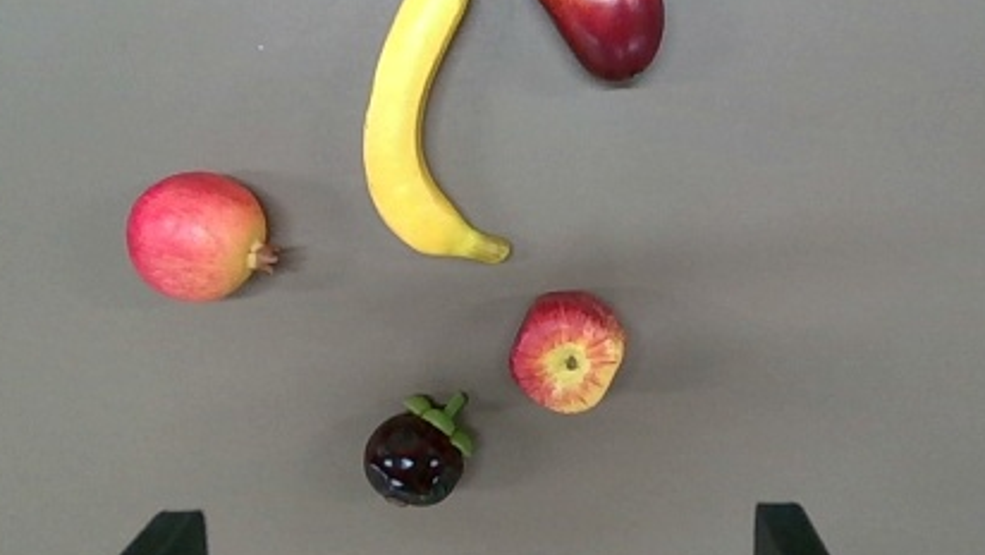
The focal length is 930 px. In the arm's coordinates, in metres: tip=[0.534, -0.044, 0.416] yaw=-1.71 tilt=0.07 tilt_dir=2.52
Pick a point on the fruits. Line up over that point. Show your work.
Fruits: at (412, 462)
Where the gripper would land: (551, 175)
Error right in the image: about -0.086 m
Error up in the image: about -0.166 m
Image right, in the arm's axes = (cos(yaw), sin(yaw)) = (cos(-1.71), sin(-1.71)) = (-0.139, -0.990)
Image up, in the arm's axes = (-sin(yaw), cos(yaw)) = (0.990, -0.139)
Move = error right * image right + error up * image up = -0.086 * (-0.139, -0.990) + (-0.166) * (0.990, -0.139) = (-0.152, 0.108) m
New position = tip + move = (0.534, -0.044) + (-0.152, 0.108) = (0.382, 0.064) m
Distance to move = sqrt((-0.152)^2 + 0.108^2) = 0.186 m
Lined up already (within 0.02 m)? 0.186 >= 0.02, so no
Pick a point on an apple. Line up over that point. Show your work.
Apple: at (570, 352)
Where the gripper would land: (551, 175)
Error right in the image: about 0.011 m
Error up in the image: about -0.094 m
Image right, in the arm's axes = (cos(yaw), sin(yaw)) = (cos(-1.71), sin(-1.71)) = (-0.139, -0.990)
Image up, in the arm's axes = (-sin(yaw), cos(yaw)) = (0.990, -0.139)
Move = error right * image right + error up * image up = 0.011 * (-0.139, -0.990) + (-0.094) * (0.990, -0.139) = (-0.095, 0.002) m
New position = tip + move = (0.534, -0.044) + (-0.095, 0.002) = (0.439, -0.042) m
Distance to move = sqrt((-0.095)^2 + 0.002^2) = 0.095 m
Lined up already (within 0.02 m)? 0.095 >= 0.02, so no
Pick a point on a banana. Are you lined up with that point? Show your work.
Banana: at (407, 108)
Where the gripper would land: (551, 175)
Error right in the image: about -0.082 m
Error up in the image: about 0.047 m
Image right, in the arm's axes = (cos(yaw), sin(yaw)) = (cos(-1.71), sin(-1.71)) = (-0.139, -0.990)
Image up, in the arm's axes = (-sin(yaw), cos(yaw)) = (0.990, -0.139)
Move = error right * image right + error up * image up = -0.082 * (-0.139, -0.990) + 0.047 * (0.990, -0.139) = (0.058, 0.075) m
New position = tip + move = (0.534, -0.044) + (0.058, 0.075) = (0.592, 0.031) m
Distance to move = sqrt(0.058^2 + 0.075^2) = 0.095 m
Lined up (within 0.02 m)? 0.095 >= 0.02, so no
